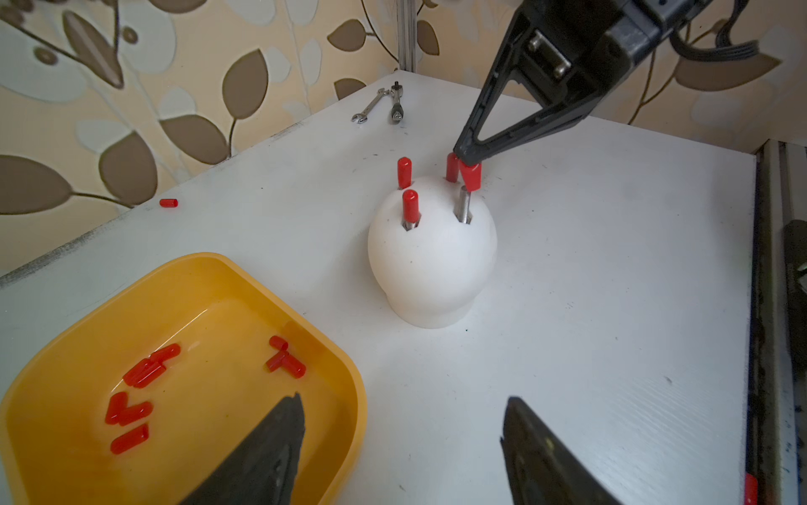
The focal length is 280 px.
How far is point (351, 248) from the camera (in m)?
0.35
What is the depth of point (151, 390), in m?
0.25
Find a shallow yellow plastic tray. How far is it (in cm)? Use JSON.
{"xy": [197, 304], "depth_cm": 28.6}
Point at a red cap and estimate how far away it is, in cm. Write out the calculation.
Position in the image: (410, 195)
Edge pixels: (410, 189), (412, 222)
Size in the image = √((412 - 410)² + (222 - 189)²) = 33 px
Actual size ≈ 2.3 cm
Distance = focal length · actual size / size in the image = 280 · 2.3 / 33 = 19.5 cm
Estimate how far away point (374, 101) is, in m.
0.60
